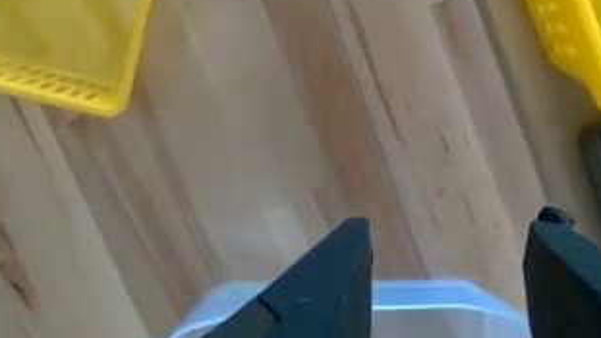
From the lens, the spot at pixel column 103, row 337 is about 38 cm away.
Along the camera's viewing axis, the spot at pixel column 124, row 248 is 38 cm out.
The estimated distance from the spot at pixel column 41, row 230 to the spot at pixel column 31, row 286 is 3 cm.
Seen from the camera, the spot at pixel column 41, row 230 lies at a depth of 37 cm.
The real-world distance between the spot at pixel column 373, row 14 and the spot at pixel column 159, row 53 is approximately 12 cm.
